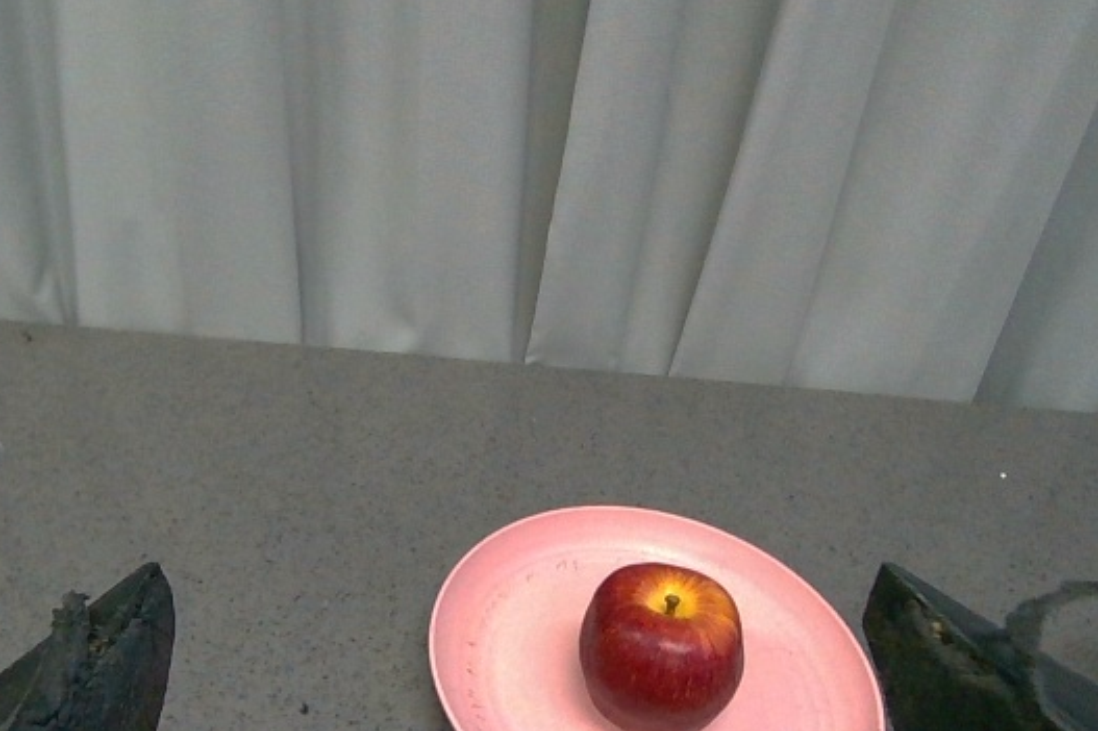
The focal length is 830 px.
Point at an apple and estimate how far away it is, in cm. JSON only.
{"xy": [659, 634], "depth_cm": 37.5}
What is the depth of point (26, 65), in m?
0.648
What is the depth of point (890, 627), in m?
0.094
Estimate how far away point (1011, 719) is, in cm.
7.6
